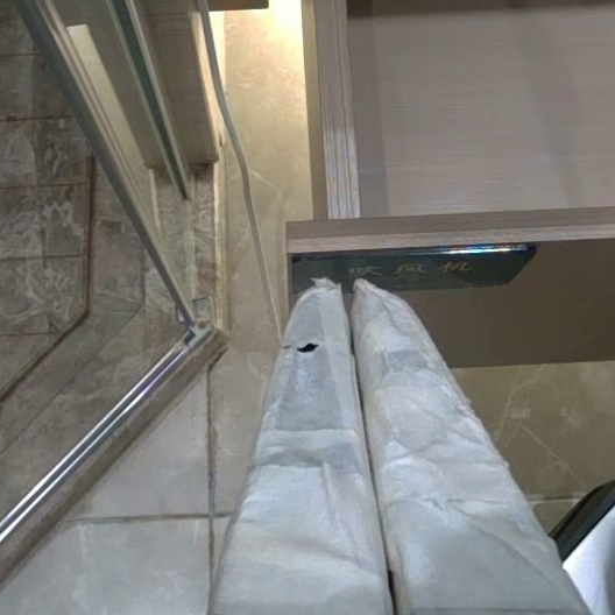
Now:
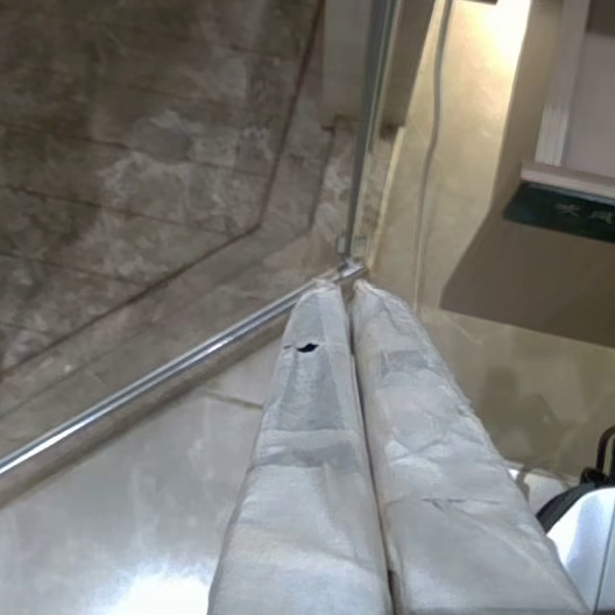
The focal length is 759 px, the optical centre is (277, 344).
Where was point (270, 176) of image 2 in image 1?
[87, 253]
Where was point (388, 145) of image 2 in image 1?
[206, 185]
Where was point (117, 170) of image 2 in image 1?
out of view
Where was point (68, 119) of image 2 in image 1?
out of view
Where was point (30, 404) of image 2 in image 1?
out of view
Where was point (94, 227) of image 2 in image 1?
out of view
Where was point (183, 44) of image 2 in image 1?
out of view
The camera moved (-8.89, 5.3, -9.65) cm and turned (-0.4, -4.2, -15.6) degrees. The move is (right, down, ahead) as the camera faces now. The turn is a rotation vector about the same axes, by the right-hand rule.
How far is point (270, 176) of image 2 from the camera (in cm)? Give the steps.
In image 1: (87, 253)
Lens distortion: small
With the camera's turn undone = (87, 253) rotated by (0.4, 4.2, 15.6) degrees = (176, 209)
Disparity in x = 176 - 270 = -94 px
Pixels from centre = 176 - 277 = -101 px
Depth = (focal length · move right - pixels from centre · move ahead) / disparity = (759 · (-8.89) - (-101) · (-9.65)) / (-94) = (-6747.51 - 974.65) / (-94) = -7722.16 / (-94) = 82.2 cm
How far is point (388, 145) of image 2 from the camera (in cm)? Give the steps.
In image 1: (206, 185)
Lens distortion: small
With the camera's turn undone = (206, 185) rotated by (0.4, 4.2, 15.6) degrees = (307, 174)
Disparity in x = 307 - 388 = -81 px
Pixels from centre = 307 - 277 = 30 px
Depth = (focal length · move right - pixels from centre · move ahead) / disparity = (759 · (-8.89) - 30 · (-9.65)) / (-81) = (-6747.51 - (-289.5)) / (-81) = -6458.01 / (-81) = 79.7 cm
